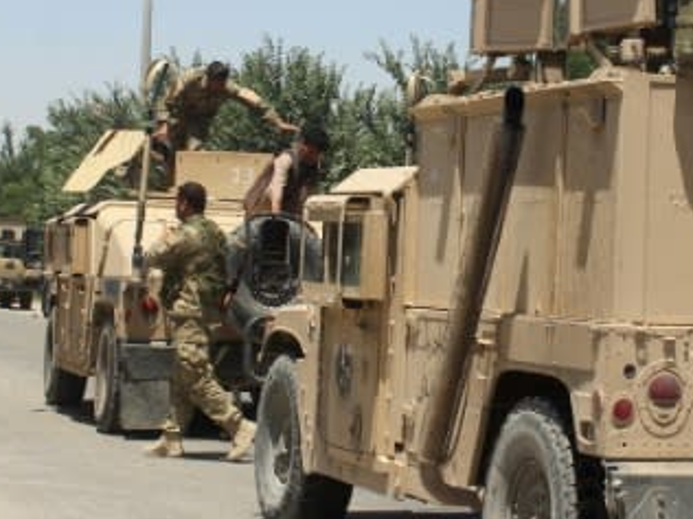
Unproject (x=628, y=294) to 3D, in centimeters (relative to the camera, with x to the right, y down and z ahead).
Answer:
(111, 14, 809)

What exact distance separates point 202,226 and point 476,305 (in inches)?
270

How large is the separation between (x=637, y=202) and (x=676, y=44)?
2.13ft

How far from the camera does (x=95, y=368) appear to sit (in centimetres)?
1881

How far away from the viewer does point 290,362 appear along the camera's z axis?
12.0m

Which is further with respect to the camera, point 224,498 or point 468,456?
point 224,498

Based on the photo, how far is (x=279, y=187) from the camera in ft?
51.9

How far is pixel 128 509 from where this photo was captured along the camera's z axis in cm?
1303

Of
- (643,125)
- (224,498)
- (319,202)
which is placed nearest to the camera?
(643,125)

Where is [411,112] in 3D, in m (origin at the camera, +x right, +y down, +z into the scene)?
(0.33, -0.76, 10.60)

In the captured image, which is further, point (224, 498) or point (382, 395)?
point (224, 498)

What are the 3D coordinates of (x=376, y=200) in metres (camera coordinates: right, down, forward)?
(0.15, -0.31, 10.71)

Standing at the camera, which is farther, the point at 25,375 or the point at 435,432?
the point at 25,375

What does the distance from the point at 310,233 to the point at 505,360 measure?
3.03 metres

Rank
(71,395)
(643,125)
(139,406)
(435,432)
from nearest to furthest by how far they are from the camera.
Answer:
(643,125) → (435,432) → (139,406) → (71,395)

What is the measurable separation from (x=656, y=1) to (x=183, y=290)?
26.4 feet

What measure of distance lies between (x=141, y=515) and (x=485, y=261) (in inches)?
168

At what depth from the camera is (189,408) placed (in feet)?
53.2

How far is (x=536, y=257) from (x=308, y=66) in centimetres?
3491

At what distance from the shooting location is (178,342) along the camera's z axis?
1572 centimetres

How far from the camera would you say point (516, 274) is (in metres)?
9.11

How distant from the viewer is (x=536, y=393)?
356 inches

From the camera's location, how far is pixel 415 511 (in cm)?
1375
